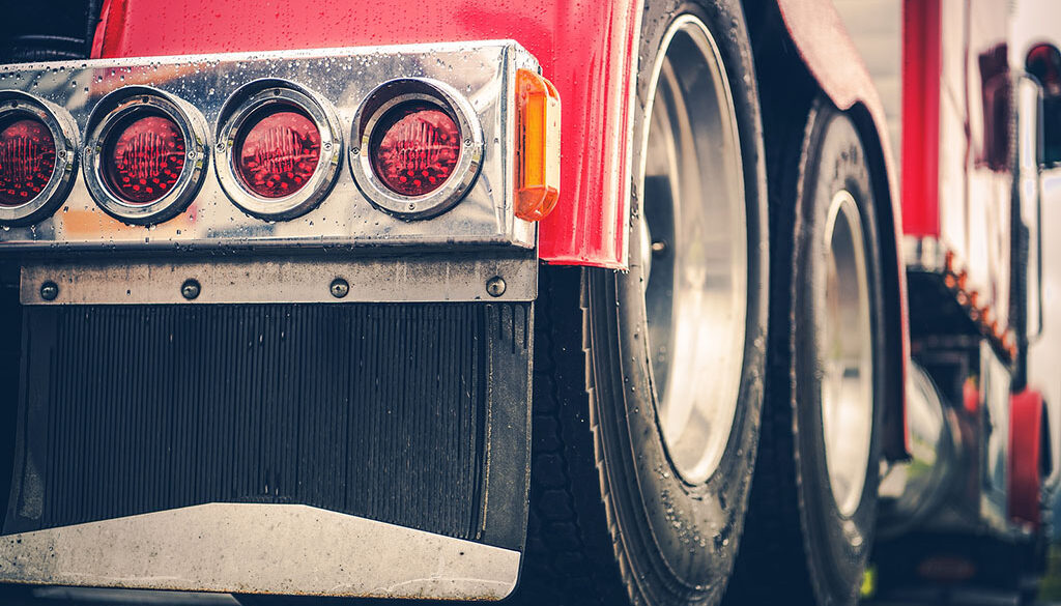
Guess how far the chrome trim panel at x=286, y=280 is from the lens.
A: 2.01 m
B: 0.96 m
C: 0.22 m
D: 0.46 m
A: 2.01 m
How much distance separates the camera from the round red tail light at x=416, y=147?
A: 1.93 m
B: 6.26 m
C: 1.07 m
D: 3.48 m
A: 1.93 m
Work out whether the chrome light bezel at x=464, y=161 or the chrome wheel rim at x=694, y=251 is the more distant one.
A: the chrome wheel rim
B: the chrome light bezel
A: the chrome wheel rim
